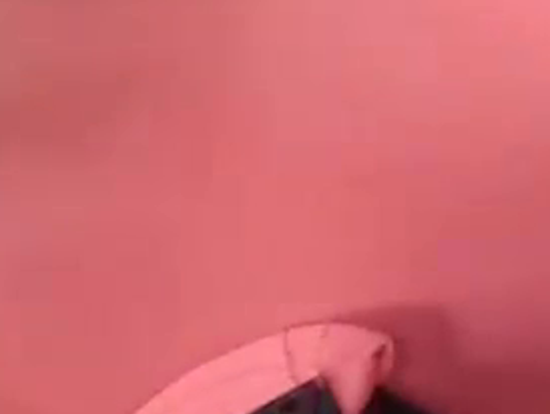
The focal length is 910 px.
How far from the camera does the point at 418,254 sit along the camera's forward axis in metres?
0.117

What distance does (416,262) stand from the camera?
0.118 meters

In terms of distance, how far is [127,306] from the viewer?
13.0cm

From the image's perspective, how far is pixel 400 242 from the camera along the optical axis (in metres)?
0.117

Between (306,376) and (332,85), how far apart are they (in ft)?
0.140

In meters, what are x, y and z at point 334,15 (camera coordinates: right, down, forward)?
(0.007, -0.022, 0.106)

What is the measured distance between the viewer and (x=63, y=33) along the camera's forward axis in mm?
113

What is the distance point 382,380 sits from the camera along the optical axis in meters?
0.127

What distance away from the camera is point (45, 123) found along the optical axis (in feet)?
0.392

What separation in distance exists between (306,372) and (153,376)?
23mm

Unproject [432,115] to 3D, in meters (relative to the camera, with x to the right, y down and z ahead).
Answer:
(0.019, -0.011, 0.108)

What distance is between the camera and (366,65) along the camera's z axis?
108 mm

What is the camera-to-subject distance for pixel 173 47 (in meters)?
0.112

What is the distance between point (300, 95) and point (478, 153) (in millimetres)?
23

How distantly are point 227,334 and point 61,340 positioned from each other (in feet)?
0.080

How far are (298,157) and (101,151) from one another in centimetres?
2.5

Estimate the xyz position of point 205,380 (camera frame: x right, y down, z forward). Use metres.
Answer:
(-0.010, 0.025, 0.133)
